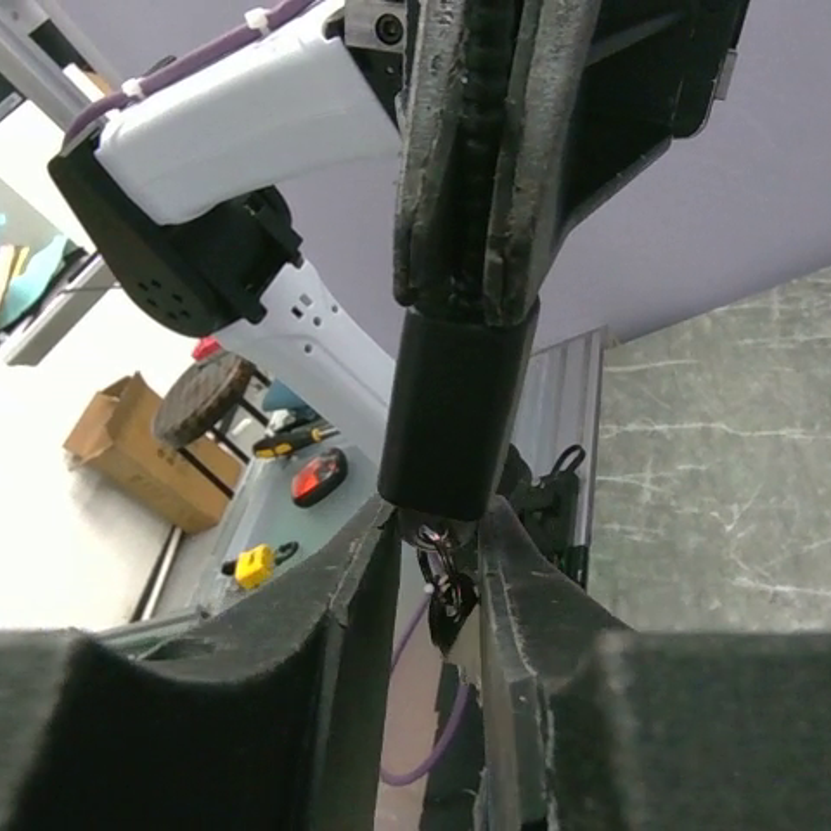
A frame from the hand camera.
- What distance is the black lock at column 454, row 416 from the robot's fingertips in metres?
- roughly 0.047 m
